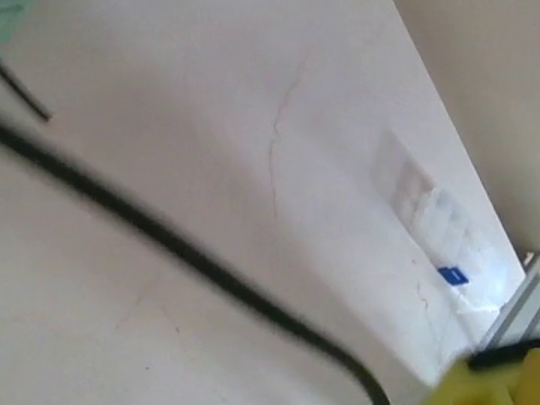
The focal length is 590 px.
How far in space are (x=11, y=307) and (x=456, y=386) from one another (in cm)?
25.7

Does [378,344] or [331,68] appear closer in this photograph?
[378,344]

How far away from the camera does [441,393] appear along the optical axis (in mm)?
152

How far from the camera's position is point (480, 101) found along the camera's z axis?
28.63 inches

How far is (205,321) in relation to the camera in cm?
40.8

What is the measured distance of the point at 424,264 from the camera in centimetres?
58.9

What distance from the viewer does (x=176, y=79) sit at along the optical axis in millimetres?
440

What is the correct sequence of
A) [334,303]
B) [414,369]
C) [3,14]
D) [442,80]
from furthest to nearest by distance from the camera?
1. [442,80]
2. [414,369]
3. [334,303]
4. [3,14]

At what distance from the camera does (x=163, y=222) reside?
40.3 centimetres

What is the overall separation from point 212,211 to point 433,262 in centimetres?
26.5

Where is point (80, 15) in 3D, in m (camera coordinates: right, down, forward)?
(-0.132, -0.130, 0.395)

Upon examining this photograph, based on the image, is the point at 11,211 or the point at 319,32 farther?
the point at 319,32

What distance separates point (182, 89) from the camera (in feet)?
1.446

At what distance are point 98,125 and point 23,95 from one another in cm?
5.3

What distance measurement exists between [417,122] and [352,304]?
0.234 metres

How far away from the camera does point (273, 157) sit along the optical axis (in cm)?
48.7

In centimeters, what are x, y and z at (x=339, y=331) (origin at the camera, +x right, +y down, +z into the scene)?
(5.5, 10.4, 49.1)
